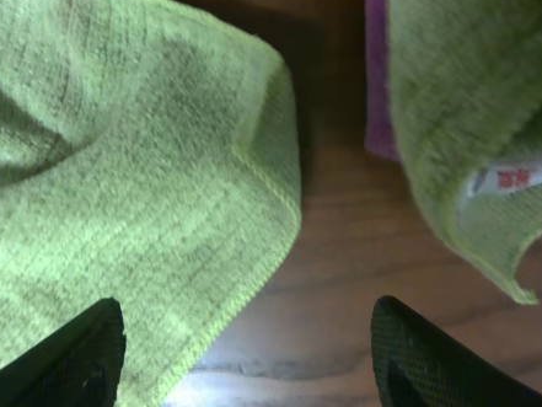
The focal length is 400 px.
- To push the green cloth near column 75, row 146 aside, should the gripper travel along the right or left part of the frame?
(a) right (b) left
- b
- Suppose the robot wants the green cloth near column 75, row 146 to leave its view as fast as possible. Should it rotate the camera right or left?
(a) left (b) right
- b
